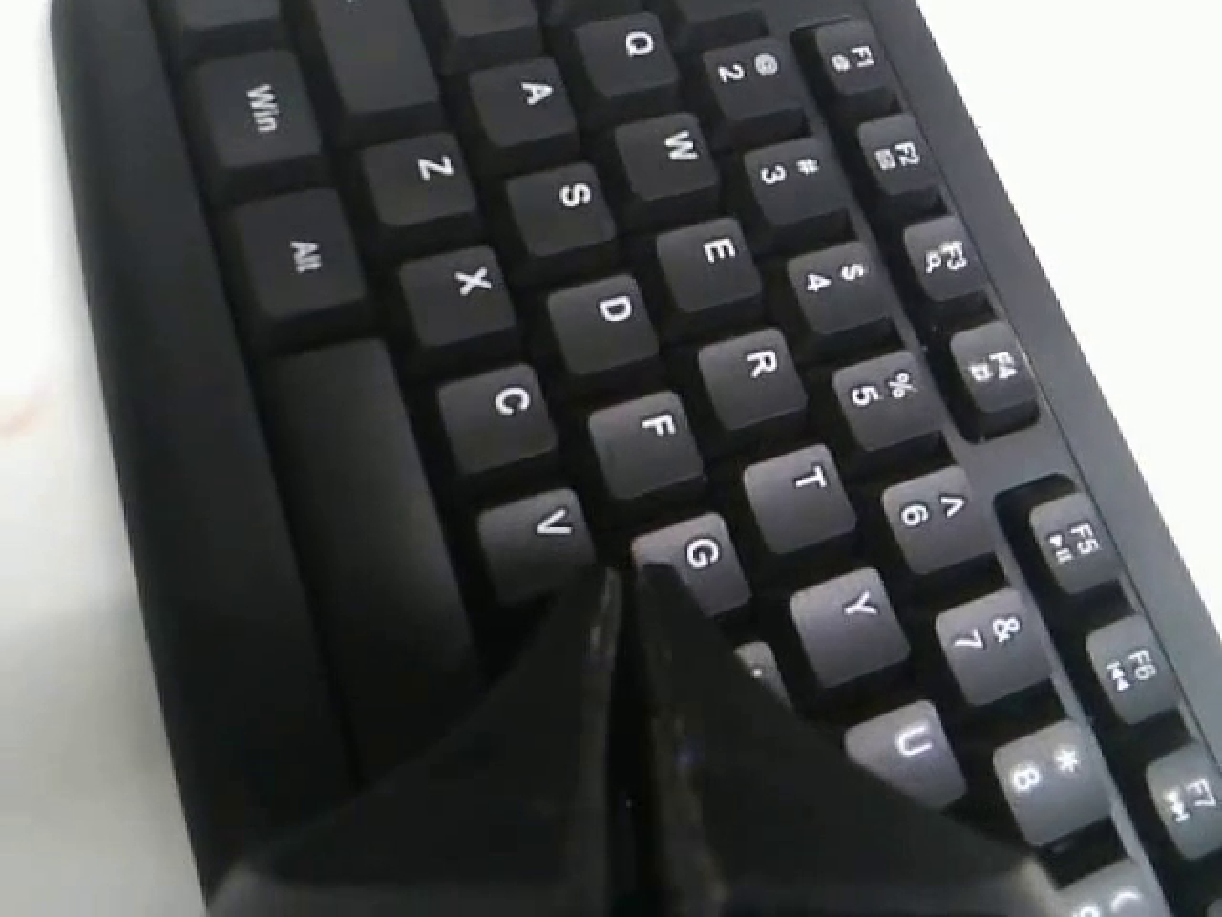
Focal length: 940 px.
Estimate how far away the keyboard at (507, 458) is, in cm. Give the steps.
Physical size ≈ 15.2 cm
Edges: (117, 458), (1131, 458)
Size in pixels = 1131 − 117 = 1014 px
Distance = focal length × physical size / size in pixels = 940 × 15.2 / 1014 = 14.1 cm
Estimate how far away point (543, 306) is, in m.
0.14
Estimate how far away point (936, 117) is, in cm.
16.3
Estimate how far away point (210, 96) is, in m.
0.14
